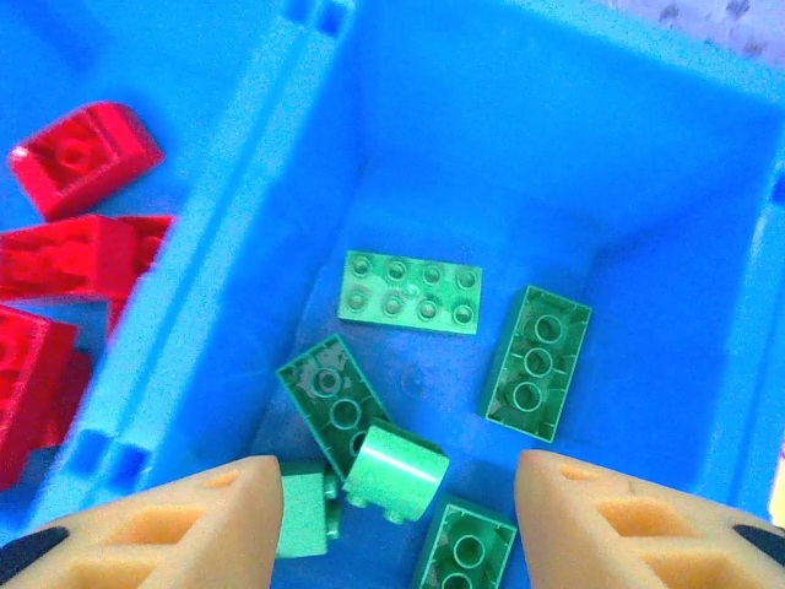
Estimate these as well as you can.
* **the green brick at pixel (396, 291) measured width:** 32 mm
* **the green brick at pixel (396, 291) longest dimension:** 63 mm
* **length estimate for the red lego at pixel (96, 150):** 60 mm
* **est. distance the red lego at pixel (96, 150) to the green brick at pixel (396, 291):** 156 mm
